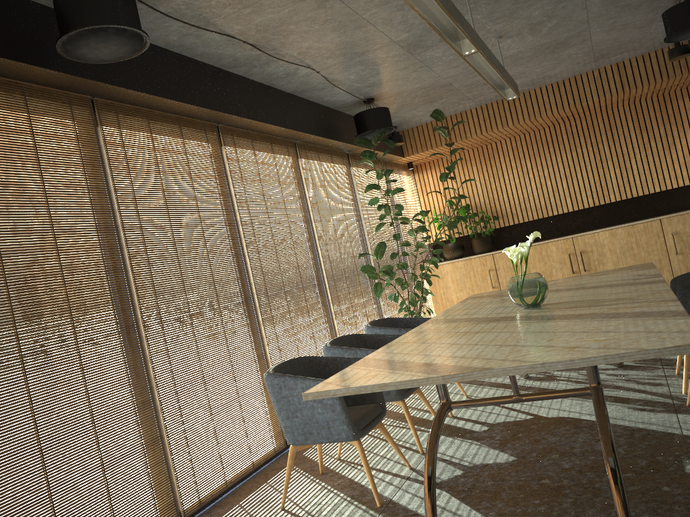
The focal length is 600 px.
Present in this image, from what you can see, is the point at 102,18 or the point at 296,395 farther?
the point at 296,395

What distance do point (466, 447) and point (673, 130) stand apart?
6948mm

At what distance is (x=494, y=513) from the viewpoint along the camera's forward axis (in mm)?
3311

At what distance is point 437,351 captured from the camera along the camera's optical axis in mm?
3427

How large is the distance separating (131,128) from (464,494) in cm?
347

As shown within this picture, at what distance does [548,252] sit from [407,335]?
568cm

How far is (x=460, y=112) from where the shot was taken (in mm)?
9242

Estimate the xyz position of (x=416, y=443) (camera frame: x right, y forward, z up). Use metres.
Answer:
(0.58, 4.85, -1.50)

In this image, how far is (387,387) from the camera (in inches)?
112

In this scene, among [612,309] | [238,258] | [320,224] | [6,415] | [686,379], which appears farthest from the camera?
[320,224]

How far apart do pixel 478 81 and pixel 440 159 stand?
2900 millimetres

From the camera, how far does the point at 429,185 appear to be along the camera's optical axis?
1067 cm

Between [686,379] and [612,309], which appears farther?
[686,379]

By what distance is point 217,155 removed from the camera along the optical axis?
5433mm

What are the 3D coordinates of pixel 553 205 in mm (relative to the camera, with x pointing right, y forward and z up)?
(3425, 9813, 869)

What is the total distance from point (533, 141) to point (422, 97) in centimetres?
290

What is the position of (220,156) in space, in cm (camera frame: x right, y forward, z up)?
(-114, 547, 93)

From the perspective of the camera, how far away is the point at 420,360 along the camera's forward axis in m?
3.24

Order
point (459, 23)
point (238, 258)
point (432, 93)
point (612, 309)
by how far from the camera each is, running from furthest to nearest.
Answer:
1. point (432, 93)
2. point (238, 258)
3. point (459, 23)
4. point (612, 309)

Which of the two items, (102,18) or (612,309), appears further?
(612,309)

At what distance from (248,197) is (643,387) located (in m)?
3.88

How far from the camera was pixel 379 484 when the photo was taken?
4126mm

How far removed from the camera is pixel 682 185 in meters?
9.03
